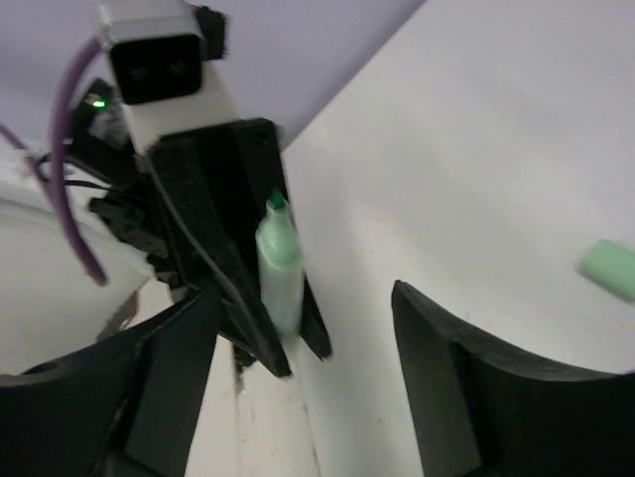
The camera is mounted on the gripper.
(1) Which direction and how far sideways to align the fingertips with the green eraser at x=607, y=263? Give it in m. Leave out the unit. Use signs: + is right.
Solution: +0.194
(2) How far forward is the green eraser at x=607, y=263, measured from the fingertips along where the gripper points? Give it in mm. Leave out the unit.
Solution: 69
